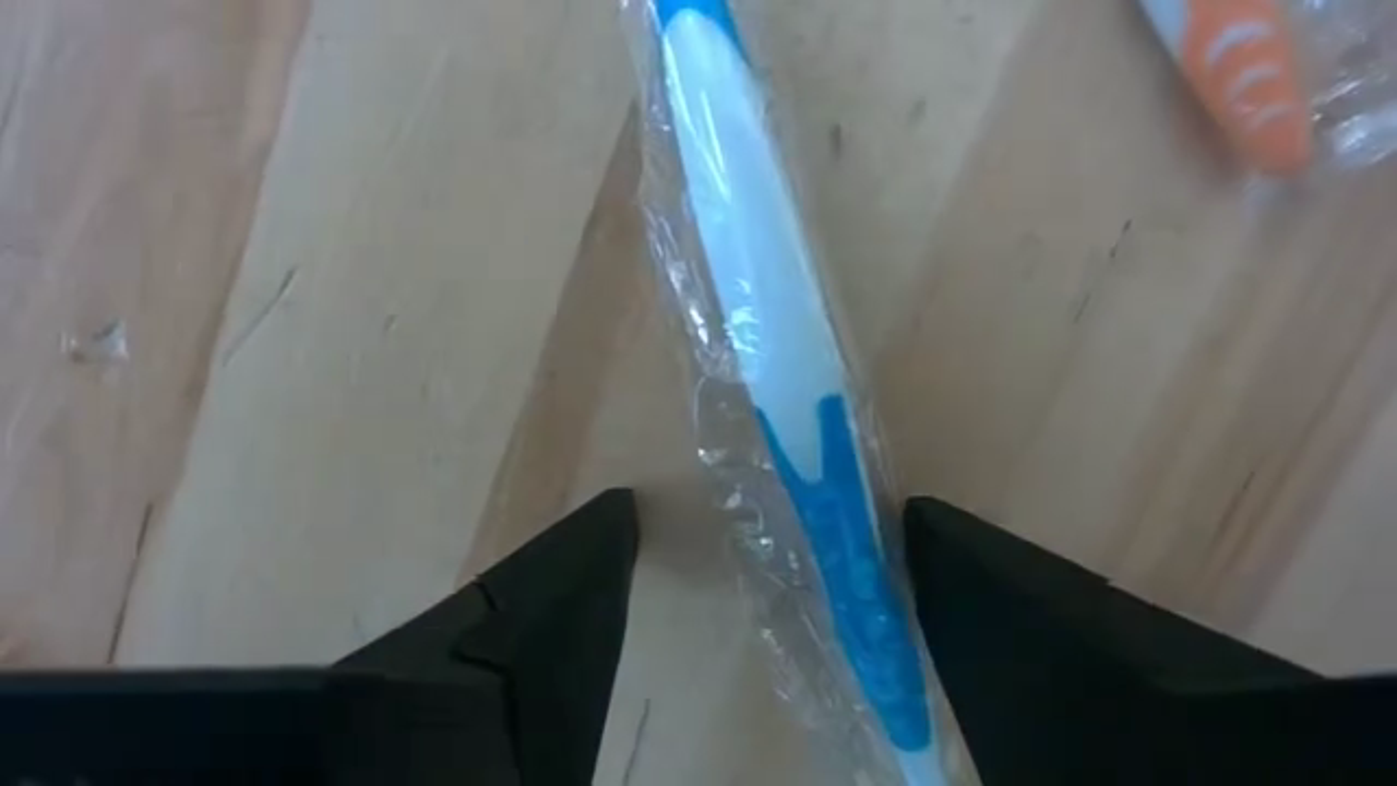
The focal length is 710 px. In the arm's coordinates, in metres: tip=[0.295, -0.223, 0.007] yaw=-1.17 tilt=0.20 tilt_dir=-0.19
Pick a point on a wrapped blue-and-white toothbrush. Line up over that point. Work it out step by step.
Wrapped blue-and-white toothbrush: pixel (778, 415)
Spot straight below the gripper: (769, 522)
Gap right in the picture ≈ -0.003 m
Gap up in the picture ≈ 0.021 m
Picture right, in the arm's axes = (cos(yaw), sin(yaw)) = (cos(-1.17), sin(-1.17)) = (0.390, -0.921)
Picture up, in the arm's axes = (-sin(yaw), cos(yaw)) = (0.921, 0.390)
Move = gap right * picture right + gap up * picture up = -0.003 * (0.390, -0.921) + 0.021 * (0.921, 0.390) = (0.018, 0.011) m
New position = tip + move = (0.295, -0.223) + (0.018, 0.011) = (0.313, -0.212) m
Distance to move = sqrt(0.018^2 + 0.011^2) = 0.021 m
Lined up to begin with (within 0.02 m)? 0.021 >= 0.02, so no
